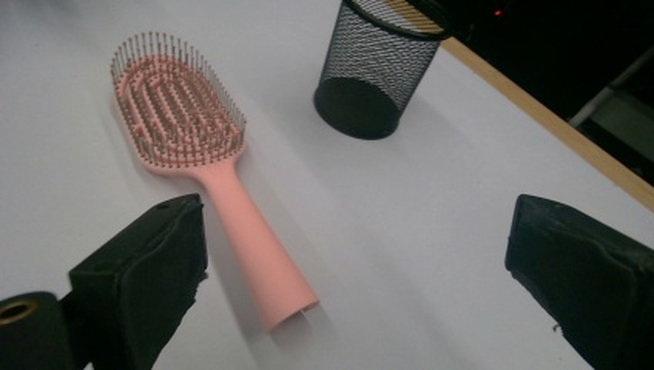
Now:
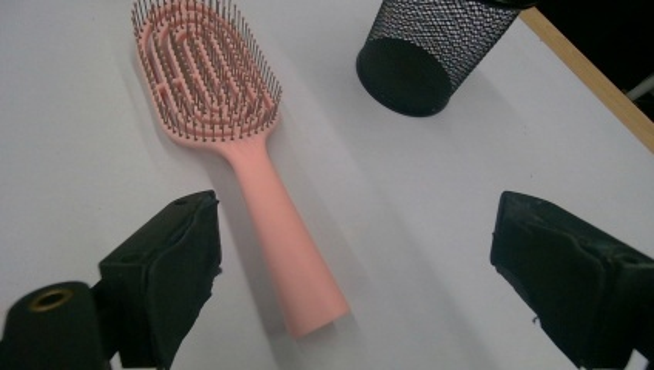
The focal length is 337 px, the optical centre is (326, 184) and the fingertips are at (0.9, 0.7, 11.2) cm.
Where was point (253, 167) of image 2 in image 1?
[225, 187]
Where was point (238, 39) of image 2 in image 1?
[206, 84]
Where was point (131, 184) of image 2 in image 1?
[111, 211]
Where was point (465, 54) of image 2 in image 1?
[403, 83]
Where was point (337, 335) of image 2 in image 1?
[311, 331]
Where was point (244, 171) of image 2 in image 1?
[216, 191]
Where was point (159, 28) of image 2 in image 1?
[135, 79]
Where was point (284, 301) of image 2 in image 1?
[257, 298]
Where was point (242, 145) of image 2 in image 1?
[213, 169]
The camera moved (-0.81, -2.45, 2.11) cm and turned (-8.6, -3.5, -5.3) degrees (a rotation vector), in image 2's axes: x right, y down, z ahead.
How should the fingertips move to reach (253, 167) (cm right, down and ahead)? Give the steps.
Same point in image 1: (225, 187)
Lens distortion: small
Corrected for the turn = (225, 187) rotated by (8.6, 3.5, 5.3) degrees = (248, 128)
Parallax in y = 128 - 167 = -39 px
Pixels from centre = 128 - 184 = -56 px
Depth = (focal length * move down - pixels from centre * move ahead) / parallax = (337 * (-2.45) - (-56) * 2.11) / (-39) = (-825.65 - (-118.16)) / (-39) = -707.49 / (-39) = 18.1 cm
Right of the camera = (x - centre x) * depth / focal length = (253 - 326) * 18.1 / 337 = -3.9 cm
Down from the camera = (y - centre y) * depth / focal length = (167 - 184) * 18.1 / 337 = -0.9 cm
From the fingertips = (right, down, depth) - fingertips = (-3.9, -0.9, 18.1) - (0.9, 0.7, 11.2) = (-4.8, -1.6, 6.9) cm
Between the fingers? no
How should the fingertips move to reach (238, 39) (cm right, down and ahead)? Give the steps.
Same point in image 1: (206, 84)
Lens distortion: small
Corrected for the turn = (206, 84) rotated by (8.6, 3.5, 5.3) degrees = (235, 18)
Parallax in y = 18 - 39 = -21 px
Pixels from centre = 18 - 184 = -166 px
Depth = (focal length * move down - pixels from centre * move ahead) / parallax = (337 * (-2.45) - (-166) * 2.11) / (-21) = (-825.65 - (-350.26)) / (-21) = -475.39 / (-21) = 22.6 cm
Right of the camera ≈ -6.0 cm
Down from the camera ≈ -9.9 cm
From the fingertips = (right, down, depth) - fingertips = (-6.0, -9.9, 22.6) - (0.9, 0.7, 11.2) = (-6.9, -10.6, 11.4) cm
Between the fingers? no
